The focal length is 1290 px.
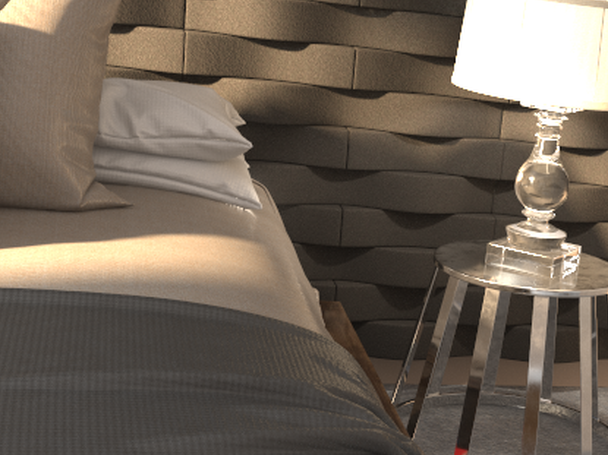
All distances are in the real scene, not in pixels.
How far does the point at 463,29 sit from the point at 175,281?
105 centimetres

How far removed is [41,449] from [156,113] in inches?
55.2

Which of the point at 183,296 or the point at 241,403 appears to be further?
the point at 183,296

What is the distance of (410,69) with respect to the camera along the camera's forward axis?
3246mm

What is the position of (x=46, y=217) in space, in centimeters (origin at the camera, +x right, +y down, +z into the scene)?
(-45, -2, 242)

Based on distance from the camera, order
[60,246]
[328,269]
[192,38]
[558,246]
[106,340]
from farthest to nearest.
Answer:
1. [328,269]
2. [192,38]
3. [558,246]
4. [60,246]
5. [106,340]

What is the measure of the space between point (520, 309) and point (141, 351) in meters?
1.87

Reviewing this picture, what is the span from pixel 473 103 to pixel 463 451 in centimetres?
93

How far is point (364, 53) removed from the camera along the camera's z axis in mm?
3194

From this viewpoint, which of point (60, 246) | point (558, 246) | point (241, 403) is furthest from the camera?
point (558, 246)

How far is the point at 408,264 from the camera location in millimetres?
3332

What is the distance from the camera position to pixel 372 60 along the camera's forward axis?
3.20 m

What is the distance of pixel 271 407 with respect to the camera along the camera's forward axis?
160 cm

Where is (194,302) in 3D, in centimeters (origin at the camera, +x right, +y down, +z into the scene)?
(-16, 12, 204)

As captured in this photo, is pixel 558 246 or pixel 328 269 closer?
pixel 558 246

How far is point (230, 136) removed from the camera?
8.96 feet

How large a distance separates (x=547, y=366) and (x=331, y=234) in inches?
25.7

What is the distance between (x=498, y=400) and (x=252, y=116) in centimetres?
98

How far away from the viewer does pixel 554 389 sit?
354 cm

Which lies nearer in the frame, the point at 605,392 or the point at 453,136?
the point at 453,136

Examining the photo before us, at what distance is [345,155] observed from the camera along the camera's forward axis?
3247 millimetres

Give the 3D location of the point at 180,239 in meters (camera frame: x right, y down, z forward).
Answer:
(-0.21, 0.02, 2.38)

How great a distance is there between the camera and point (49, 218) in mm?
2411
